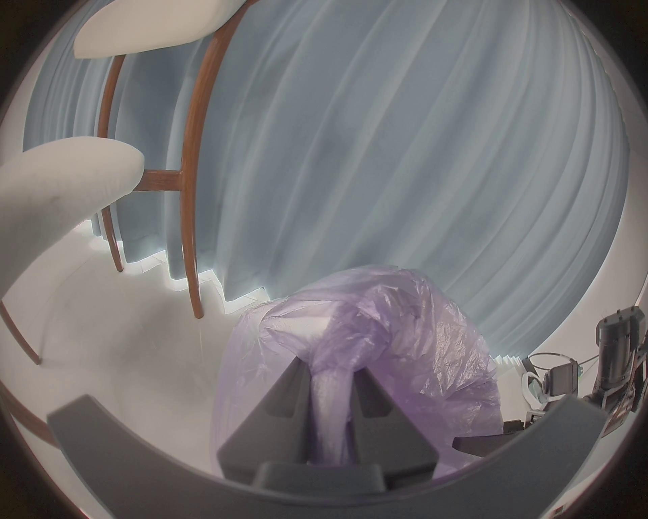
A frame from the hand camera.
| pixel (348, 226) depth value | 46 centimetres |
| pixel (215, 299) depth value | 50 centimetres |
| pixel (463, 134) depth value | 28 centimetres |
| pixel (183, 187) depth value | 22 centimetres |
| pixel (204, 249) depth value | 48 centimetres |
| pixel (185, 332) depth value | 37 centimetres |
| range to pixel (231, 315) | 49 centimetres |
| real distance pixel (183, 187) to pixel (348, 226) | 37 centimetres |
